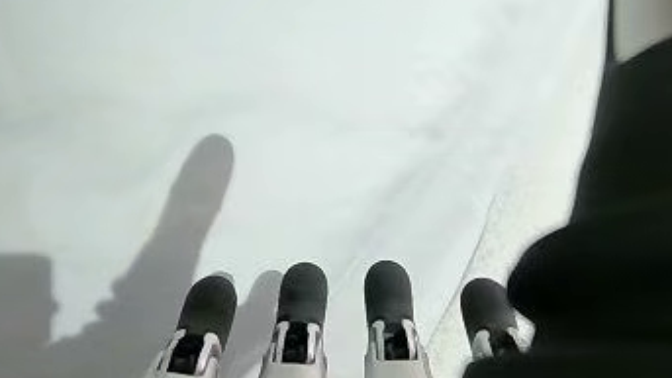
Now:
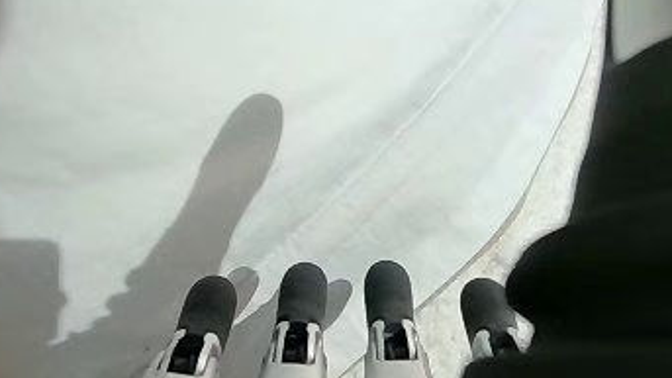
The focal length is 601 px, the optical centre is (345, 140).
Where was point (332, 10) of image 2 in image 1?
[256, 229]
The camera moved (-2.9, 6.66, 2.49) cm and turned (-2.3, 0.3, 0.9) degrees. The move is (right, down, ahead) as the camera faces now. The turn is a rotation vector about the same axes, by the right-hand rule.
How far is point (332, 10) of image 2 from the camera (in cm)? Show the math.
Match in image 1: (256, 229)
Lens distortion: small
With the camera's turn undone = (256, 229) rotated by (2.3, -0.3, -0.9) degrees = (254, 206)
Parallax in y = 206 - 10 = 196 px
Pixels from centre = 206 - 140 = 66 px
Depth = (focal length * move down - pixels from centre * move ahead) / parallax = (601 * 6.66 - 66 * 2.49) / 196 = (4002.66 - 164.34) / 196 = 3838.32 / 196 = 19.6 cm
